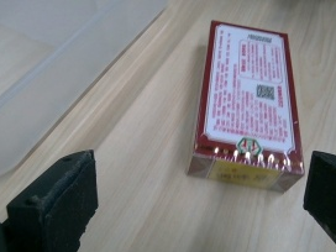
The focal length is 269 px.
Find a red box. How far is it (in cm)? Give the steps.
Position in the image: (247, 105)
Endpoints: (200, 99), (297, 114)
Span in the image = √((297 − 200)² + (114 − 99)²) = 98 px
True span ≈ 5.7 cm
Distance from the camera = focal length × true span / span in the image = 269 × 5.7 / 98 = 15.6 cm
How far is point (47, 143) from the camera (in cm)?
15.8
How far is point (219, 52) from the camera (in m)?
0.180
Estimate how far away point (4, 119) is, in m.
0.112
